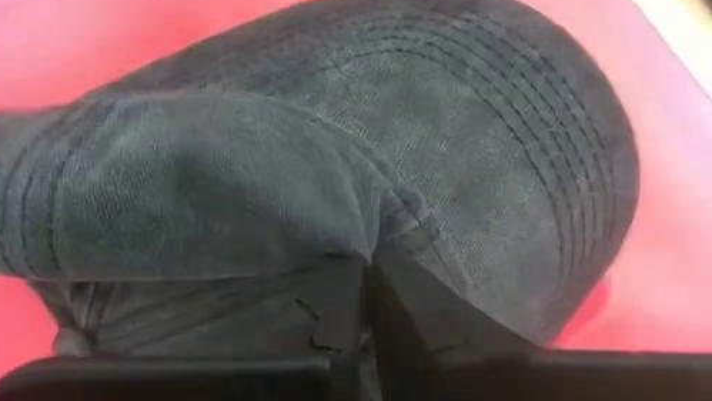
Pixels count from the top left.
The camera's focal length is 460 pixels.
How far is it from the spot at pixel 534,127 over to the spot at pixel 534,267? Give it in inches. They're about 1.5 in apart.
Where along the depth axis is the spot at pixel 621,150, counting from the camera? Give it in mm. Around 142 mm.
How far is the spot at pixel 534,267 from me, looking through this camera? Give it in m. The camera is 0.129 m from the spot at pixel 534,267.
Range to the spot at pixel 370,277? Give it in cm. Depth: 8.8 cm.
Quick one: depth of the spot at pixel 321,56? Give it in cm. 12.0 cm from the camera.
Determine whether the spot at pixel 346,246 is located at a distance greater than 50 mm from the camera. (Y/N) Y
